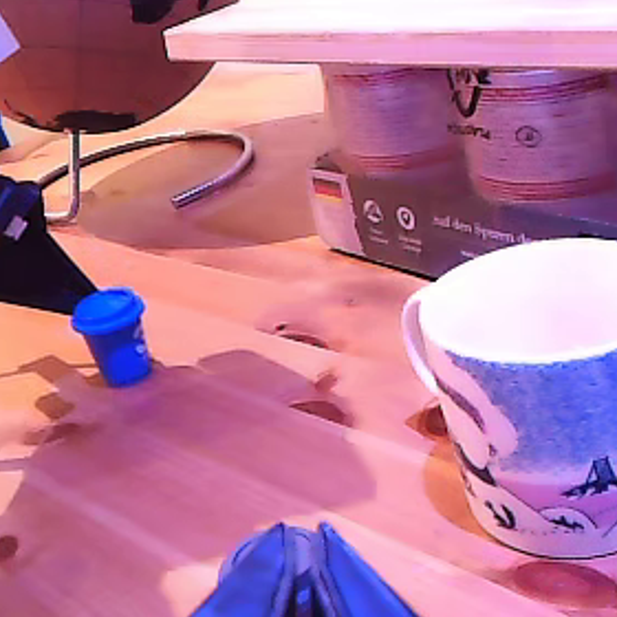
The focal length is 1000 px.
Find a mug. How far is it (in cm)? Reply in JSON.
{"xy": [582, 395], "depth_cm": 32.2}
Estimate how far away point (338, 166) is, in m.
0.583
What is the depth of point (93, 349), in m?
0.516
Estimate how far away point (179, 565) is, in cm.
38.8
